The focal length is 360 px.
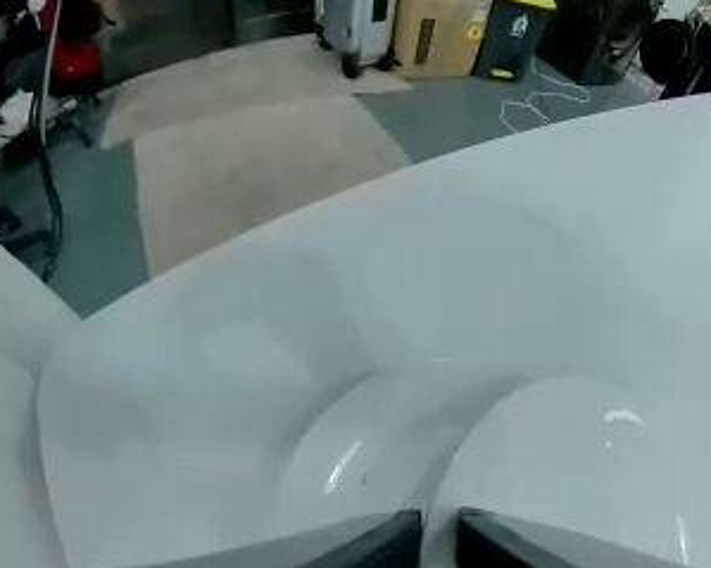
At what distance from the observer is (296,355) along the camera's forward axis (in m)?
0.17

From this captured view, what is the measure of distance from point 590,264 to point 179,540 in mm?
272

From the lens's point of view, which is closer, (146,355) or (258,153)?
(146,355)

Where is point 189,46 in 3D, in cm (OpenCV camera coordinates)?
(-96.3, -131.6, 183.2)

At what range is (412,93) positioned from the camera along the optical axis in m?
1.68

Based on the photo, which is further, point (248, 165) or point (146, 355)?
point (248, 165)

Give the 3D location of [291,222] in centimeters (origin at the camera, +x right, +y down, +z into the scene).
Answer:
(-3.8, -3.6, 21.4)

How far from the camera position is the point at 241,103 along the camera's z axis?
1583 mm

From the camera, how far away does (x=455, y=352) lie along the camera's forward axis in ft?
0.55

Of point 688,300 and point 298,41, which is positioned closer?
point 688,300

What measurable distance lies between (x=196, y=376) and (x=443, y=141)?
5.082ft

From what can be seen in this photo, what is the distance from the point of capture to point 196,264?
0.648 ft

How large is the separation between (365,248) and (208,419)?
0.12 m

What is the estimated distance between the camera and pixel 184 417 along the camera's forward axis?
0.505 ft

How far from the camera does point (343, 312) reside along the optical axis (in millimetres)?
181

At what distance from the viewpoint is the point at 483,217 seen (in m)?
0.22

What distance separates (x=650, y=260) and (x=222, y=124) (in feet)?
5.38
